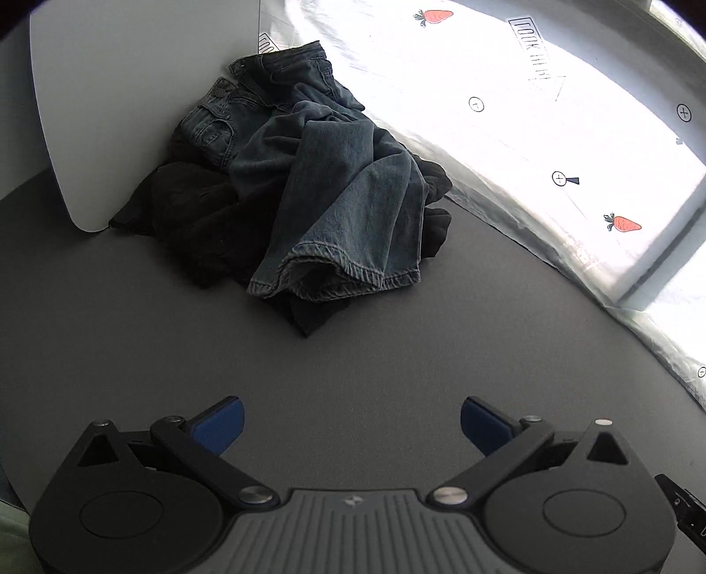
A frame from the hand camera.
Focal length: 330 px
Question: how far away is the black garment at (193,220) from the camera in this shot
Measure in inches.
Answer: 12.5 inches.

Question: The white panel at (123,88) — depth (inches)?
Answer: 10.3 inches.

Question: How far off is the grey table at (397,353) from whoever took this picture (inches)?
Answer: 12.7 inches.

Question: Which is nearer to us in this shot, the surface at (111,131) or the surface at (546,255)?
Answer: The surface at (111,131).

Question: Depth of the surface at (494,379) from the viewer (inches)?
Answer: 12.9 inches.

